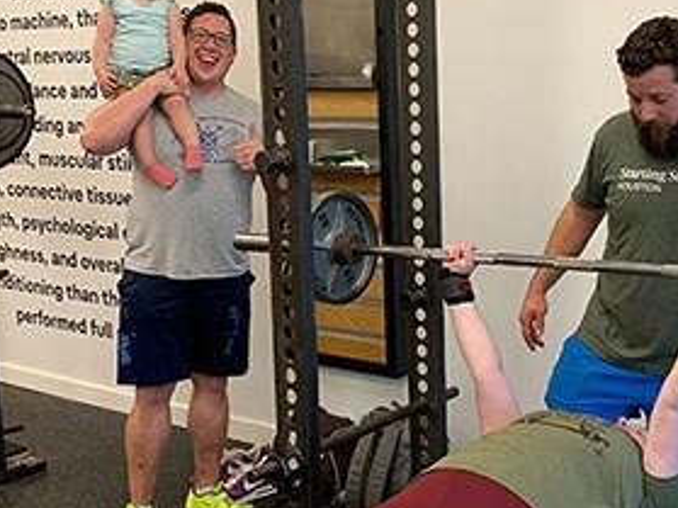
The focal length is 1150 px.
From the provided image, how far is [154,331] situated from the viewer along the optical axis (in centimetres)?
320

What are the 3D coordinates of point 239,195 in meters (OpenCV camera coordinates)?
(-0.27, -0.16, 3.26)

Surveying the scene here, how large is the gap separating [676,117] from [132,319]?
5.25 feet

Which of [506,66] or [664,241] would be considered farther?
[506,66]

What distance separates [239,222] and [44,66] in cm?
171

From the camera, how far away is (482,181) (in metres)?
3.34

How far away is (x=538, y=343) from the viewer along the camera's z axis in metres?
2.70

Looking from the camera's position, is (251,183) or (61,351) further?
(61,351)

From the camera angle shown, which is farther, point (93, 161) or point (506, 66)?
point (93, 161)

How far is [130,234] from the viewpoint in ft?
10.6

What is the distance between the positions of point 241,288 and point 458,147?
748mm

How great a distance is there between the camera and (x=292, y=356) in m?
2.18

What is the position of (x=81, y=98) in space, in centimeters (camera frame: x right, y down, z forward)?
(-94, -57, 448)

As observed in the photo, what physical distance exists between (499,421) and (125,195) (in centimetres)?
251

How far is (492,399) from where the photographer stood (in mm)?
2210

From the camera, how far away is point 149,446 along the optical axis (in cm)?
327

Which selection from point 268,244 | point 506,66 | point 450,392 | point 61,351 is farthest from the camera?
point 61,351

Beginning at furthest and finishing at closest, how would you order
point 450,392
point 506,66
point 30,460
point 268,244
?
1. point 30,460
2. point 506,66
3. point 450,392
4. point 268,244

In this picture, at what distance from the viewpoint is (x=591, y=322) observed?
8.48ft

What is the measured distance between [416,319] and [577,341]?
0.37m

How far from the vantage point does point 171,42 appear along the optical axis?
320cm

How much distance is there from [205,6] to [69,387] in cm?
220

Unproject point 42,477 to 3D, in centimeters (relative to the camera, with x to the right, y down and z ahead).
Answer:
(-97, 74, 389)
